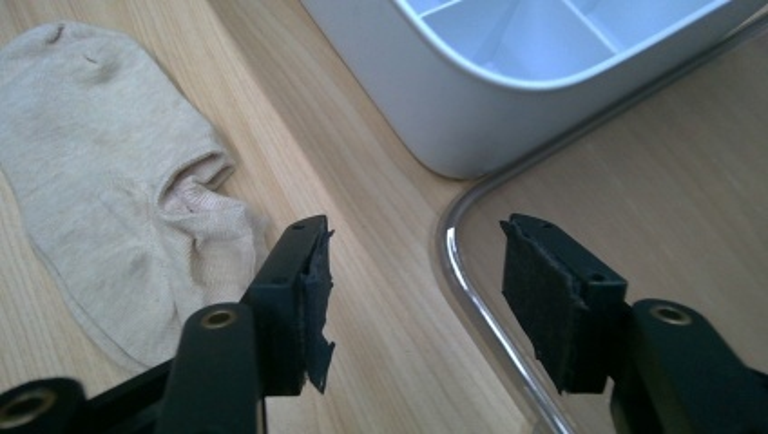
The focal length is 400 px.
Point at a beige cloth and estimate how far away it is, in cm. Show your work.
Location: (116, 161)
Endpoints: (29, 235), (212, 128)
Size in the image = √((212 − 29)² + (235 − 128)²) = 212 px
True size ≈ 9.0 cm
Depth = focal length × true size / size in the image = 400 × 9.0 / 212 = 17.0 cm
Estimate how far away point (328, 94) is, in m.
0.205
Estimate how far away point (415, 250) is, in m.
0.181
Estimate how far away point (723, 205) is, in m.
0.201
